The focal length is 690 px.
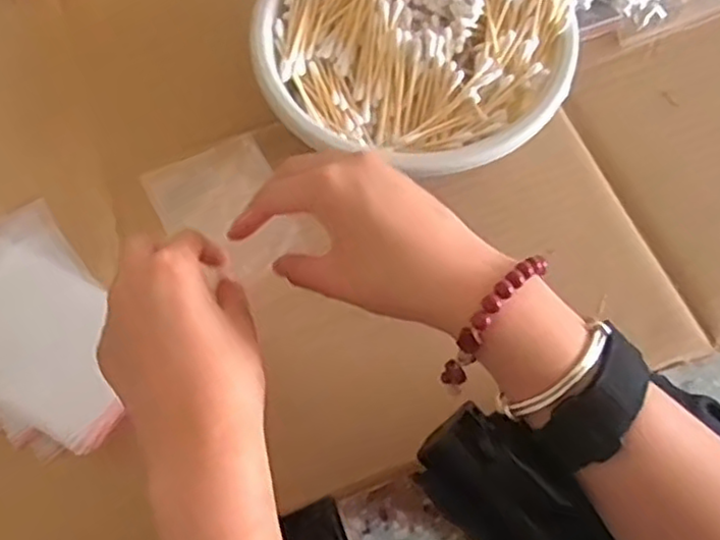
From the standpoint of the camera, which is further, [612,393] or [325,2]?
[325,2]

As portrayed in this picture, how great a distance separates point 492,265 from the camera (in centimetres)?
29.4

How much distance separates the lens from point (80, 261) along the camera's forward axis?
43.2cm

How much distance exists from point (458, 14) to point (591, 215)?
0.15 metres

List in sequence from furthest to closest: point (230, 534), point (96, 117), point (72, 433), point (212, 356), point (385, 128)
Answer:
point (96, 117) > point (385, 128) > point (72, 433) > point (212, 356) > point (230, 534)

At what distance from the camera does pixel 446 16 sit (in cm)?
41.2

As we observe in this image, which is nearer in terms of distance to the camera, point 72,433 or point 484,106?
point 72,433

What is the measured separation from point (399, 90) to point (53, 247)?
0.780ft

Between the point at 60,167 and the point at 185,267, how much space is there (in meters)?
0.21

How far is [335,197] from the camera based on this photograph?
1.005 ft

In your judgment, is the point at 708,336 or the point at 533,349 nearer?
the point at 533,349

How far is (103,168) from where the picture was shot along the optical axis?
46.0cm

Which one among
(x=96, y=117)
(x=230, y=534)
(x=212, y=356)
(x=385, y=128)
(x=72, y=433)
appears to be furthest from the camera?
(x=96, y=117)

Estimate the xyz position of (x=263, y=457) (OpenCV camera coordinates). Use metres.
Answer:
(-0.040, 0.076, 0.289)

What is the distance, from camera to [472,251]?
0.979 feet

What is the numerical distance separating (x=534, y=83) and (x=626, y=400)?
0.688 feet

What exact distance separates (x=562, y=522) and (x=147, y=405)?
18.1 centimetres

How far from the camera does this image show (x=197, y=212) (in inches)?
16.93

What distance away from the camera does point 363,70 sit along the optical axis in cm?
42.5

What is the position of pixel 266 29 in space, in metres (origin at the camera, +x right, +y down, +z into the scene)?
(-0.059, -0.152, 0.425)

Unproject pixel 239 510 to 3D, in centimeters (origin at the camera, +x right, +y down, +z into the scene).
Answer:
(-4.6, 9.2, 27.4)

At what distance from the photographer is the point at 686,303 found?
0.41 metres

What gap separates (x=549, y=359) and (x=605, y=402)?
0.03 m
